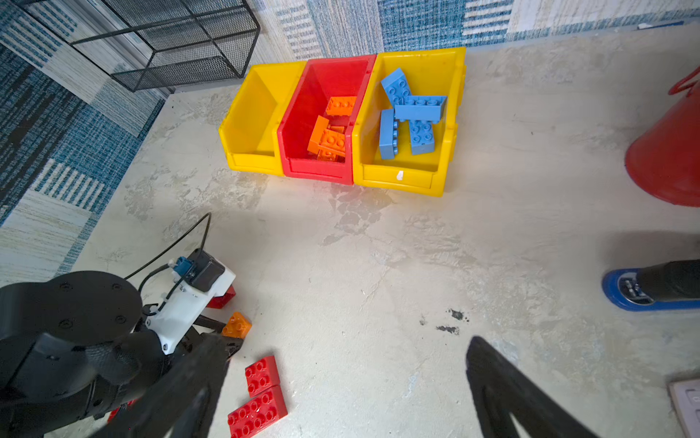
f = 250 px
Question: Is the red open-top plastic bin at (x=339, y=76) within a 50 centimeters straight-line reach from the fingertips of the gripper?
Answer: yes

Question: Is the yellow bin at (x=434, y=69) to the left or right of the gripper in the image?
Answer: right

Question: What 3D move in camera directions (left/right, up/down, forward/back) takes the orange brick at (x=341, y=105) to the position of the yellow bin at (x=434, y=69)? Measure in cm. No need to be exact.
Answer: 13 centimeters right; 1 centimeter up; 9 centimeters back

